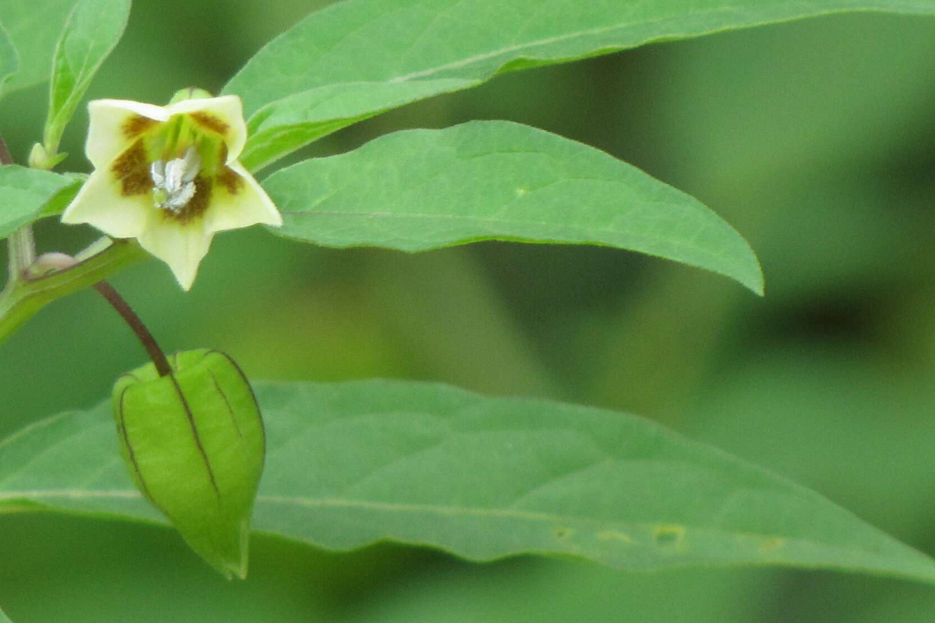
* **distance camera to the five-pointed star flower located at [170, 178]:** 235 mm
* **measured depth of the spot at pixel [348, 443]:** 265 mm
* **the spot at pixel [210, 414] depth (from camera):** 238 mm
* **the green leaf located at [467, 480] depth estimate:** 262 mm
